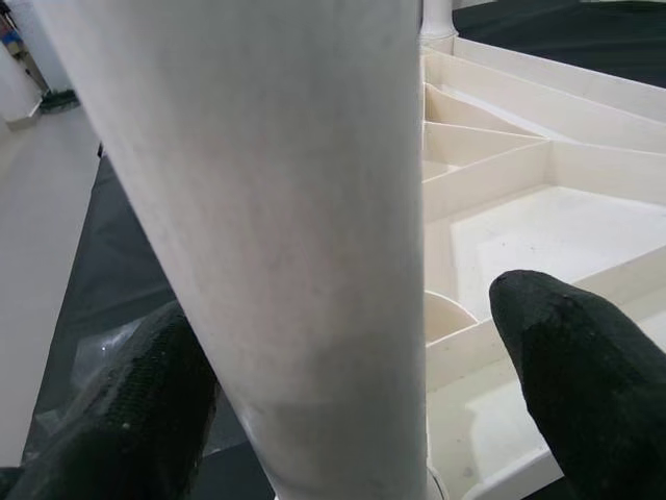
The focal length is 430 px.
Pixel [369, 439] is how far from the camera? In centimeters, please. 7.3
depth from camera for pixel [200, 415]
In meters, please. 0.071
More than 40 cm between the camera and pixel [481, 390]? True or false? false
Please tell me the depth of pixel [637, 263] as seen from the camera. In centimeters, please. 19.1
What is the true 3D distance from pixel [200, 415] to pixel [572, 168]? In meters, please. 0.316
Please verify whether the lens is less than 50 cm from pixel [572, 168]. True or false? true
